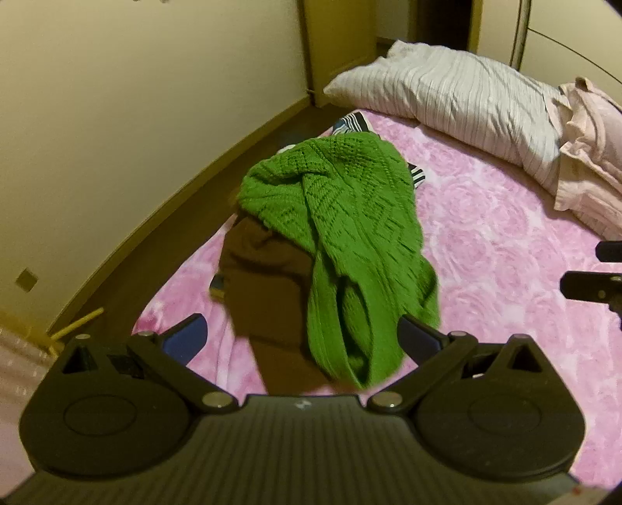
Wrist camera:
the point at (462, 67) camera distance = 66.9 cm
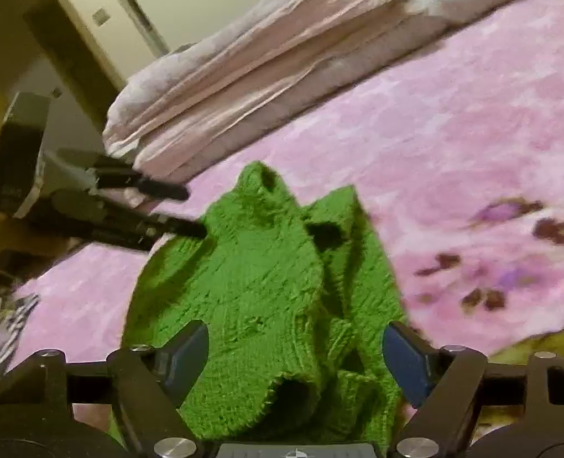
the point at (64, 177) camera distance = 28.0 cm
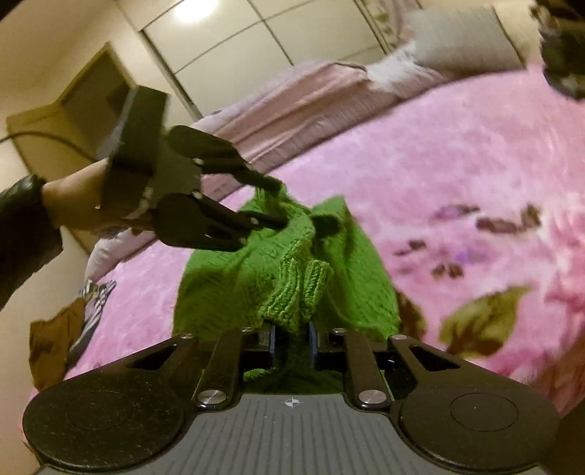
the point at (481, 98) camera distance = 44.8 cm
